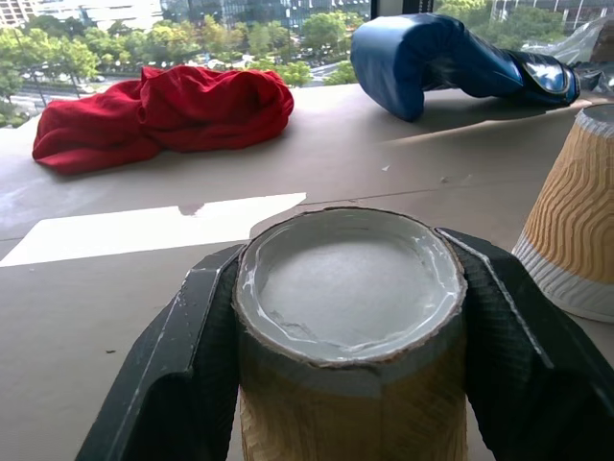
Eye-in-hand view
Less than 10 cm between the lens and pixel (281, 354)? yes
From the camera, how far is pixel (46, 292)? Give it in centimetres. It's about 21.4 cm away.
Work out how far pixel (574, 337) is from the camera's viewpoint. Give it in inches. Approximately 2.3 in.
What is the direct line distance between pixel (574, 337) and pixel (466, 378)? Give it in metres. The distance is about 0.025 m.
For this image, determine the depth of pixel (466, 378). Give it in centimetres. 7.7 cm or so.
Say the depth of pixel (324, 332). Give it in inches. About 2.7 in.
